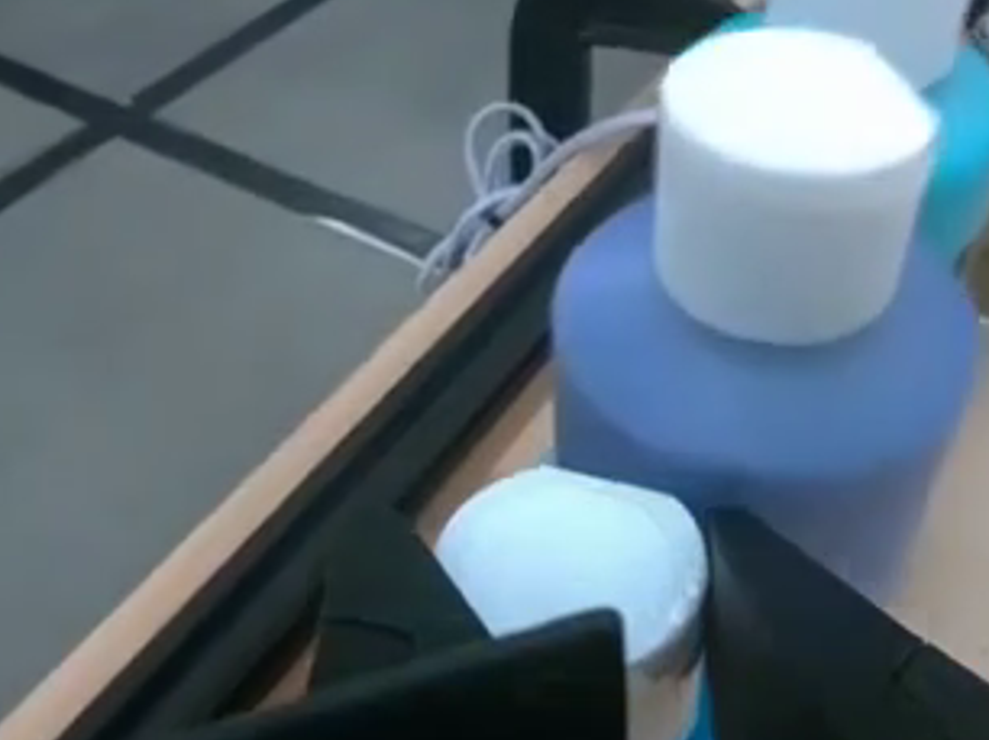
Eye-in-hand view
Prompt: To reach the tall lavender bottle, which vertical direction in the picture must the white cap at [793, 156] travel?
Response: down

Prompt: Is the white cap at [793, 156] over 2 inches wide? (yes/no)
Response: no

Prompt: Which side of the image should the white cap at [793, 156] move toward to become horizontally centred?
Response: left

